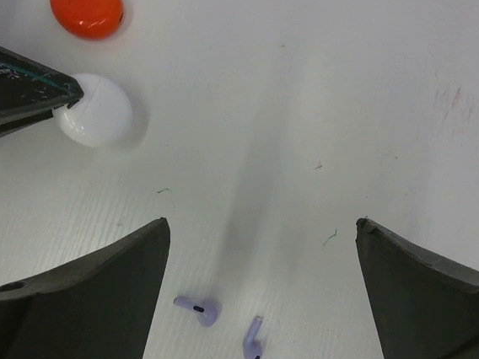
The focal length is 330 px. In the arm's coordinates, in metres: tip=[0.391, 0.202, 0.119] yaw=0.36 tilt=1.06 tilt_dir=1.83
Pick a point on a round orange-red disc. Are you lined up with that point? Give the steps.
Round orange-red disc: at (89, 10)
Where the gripper would land if lowered vertically: (240, 232)
Error right in the picture ≈ -0.114 m
Error up in the picture ≈ 0.158 m
Picture right, in the arm's axes = (cos(yaw), sin(yaw)) = (cos(0.36), sin(0.36)) = (0.936, 0.352)
Picture up, in the arm's axes = (-sin(yaw), cos(yaw)) = (-0.352, 0.936)
Move = error right × picture right + error up × picture up = -0.114 × (0.936, 0.352) + 0.158 × (-0.352, 0.936) = (-0.162, 0.108) m
New position = tip + move = (0.391, 0.202) + (-0.162, 0.108) = (0.229, 0.310) m
Length of the move = √((-0.162)² + 0.108²) = 0.195 m
Lined up (within 0.02 m)? 0.195 ≥ 0.02, so no
